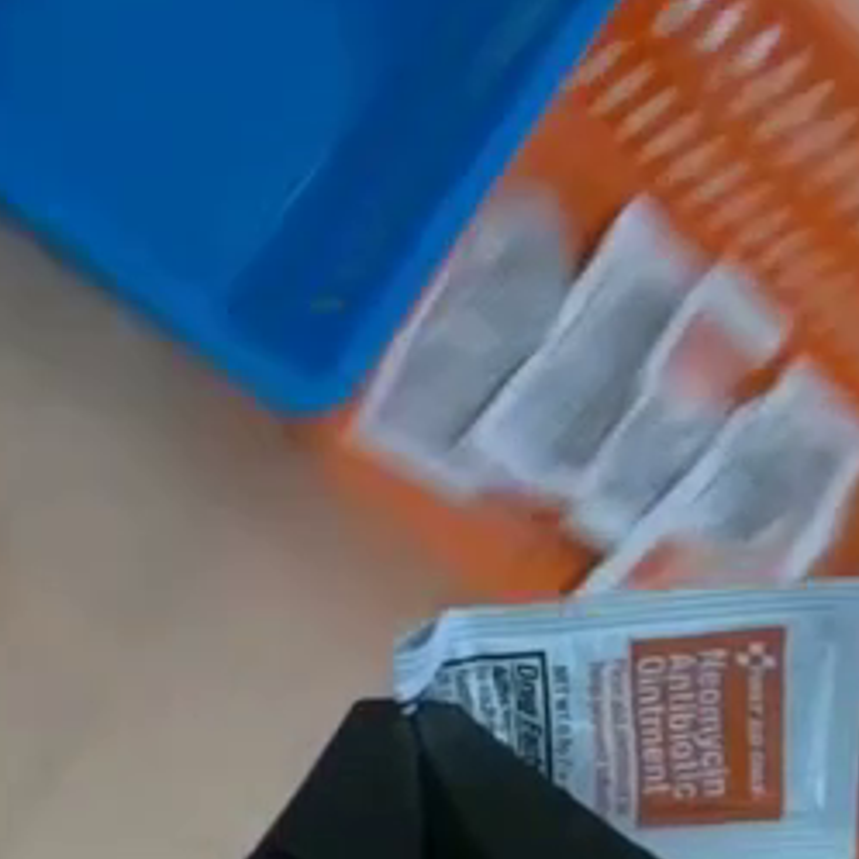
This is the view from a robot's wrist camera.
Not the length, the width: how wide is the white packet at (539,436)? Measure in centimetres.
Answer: 2.2 centimetres
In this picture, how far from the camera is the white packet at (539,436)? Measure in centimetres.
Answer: I'd estimate 22.3 centimetres.
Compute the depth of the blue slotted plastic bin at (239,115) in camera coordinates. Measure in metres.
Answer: Maybe 0.207 metres.
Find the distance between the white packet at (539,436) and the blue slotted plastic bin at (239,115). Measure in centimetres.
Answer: About 8.4 centimetres, straight-line.
